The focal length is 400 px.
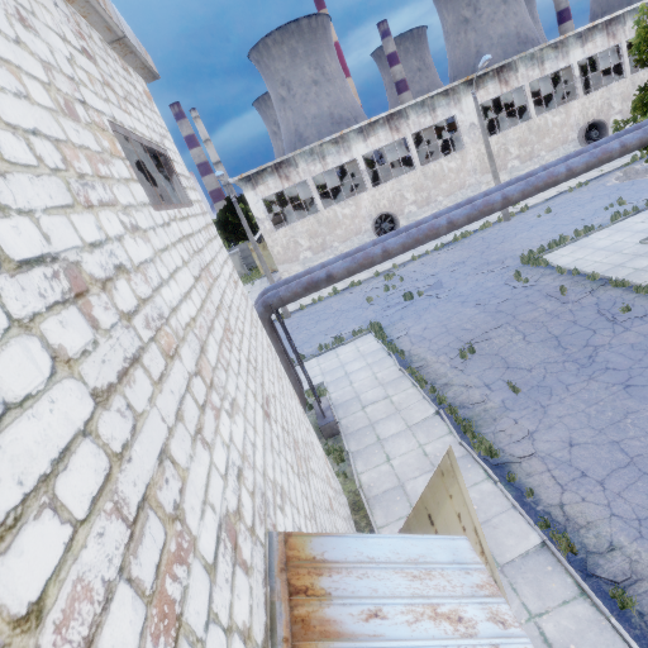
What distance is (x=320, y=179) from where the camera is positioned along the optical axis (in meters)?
53.3

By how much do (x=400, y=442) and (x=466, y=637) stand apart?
9.48m

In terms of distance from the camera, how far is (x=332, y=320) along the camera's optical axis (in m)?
24.2

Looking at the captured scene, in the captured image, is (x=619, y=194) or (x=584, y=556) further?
(x=619, y=194)

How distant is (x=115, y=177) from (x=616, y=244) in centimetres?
2143

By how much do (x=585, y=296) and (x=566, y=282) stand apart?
1.86 m

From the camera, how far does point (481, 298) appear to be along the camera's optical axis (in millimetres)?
19077

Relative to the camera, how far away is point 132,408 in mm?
2316

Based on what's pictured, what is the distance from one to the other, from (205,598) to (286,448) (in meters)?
3.90

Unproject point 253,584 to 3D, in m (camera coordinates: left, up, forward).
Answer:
(0.50, -1.84, 2.97)

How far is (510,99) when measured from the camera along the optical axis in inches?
2091

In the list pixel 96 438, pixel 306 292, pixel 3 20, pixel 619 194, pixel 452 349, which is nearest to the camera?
pixel 96 438

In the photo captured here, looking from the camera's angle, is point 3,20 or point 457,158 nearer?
point 3,20

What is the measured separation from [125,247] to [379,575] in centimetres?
341

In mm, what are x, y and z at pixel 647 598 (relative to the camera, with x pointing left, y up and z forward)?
(-5224, -4408, 6900)

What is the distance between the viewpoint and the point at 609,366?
11875 mm

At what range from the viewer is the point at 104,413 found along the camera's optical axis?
2.04 meters

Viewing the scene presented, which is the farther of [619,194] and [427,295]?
[619,194]

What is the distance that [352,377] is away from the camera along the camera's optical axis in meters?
17.1

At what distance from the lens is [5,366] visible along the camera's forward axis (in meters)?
1.54

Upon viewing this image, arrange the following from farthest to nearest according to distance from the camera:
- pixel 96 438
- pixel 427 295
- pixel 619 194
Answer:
1. pixel 619 194
2. pixel 427 295
3. pixel 96 438

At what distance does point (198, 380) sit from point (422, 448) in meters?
9.65

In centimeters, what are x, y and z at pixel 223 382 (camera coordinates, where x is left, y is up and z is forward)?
(107, -61, 433)
